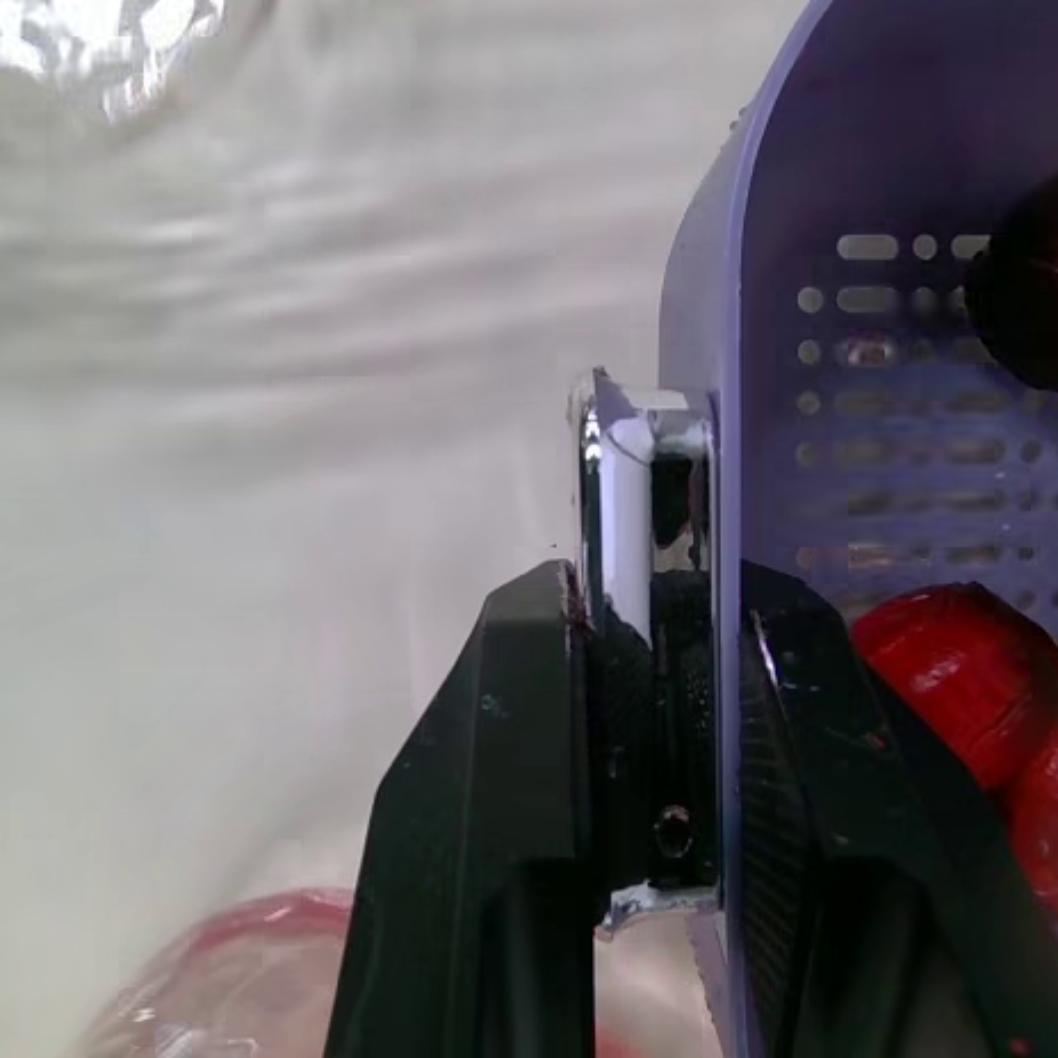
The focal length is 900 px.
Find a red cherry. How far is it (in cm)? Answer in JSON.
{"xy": [979, 671], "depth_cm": 12.0}
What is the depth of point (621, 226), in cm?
13.4
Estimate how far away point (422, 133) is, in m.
0.13
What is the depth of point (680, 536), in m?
0.07
